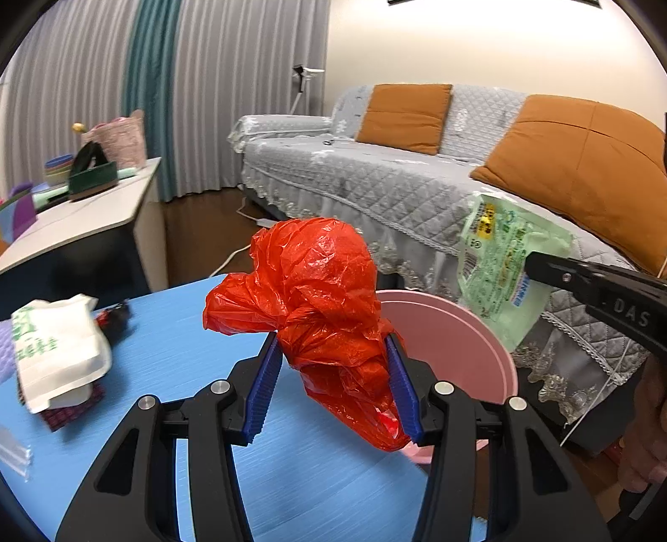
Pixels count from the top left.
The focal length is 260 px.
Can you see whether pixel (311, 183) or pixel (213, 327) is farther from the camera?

Probably pixel (311, 183).

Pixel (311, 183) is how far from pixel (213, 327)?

Just about 79.9 cm.

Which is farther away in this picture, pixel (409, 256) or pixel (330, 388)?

It would be pixel (409, 256).

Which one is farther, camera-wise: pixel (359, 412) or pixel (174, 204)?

Pixel (174, 204), I'd say.

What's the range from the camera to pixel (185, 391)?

The depth is 16.6 cm.

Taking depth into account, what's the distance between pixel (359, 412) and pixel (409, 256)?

approx 51.2 cm

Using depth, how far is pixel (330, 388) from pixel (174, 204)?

Just about 197.3 cm.

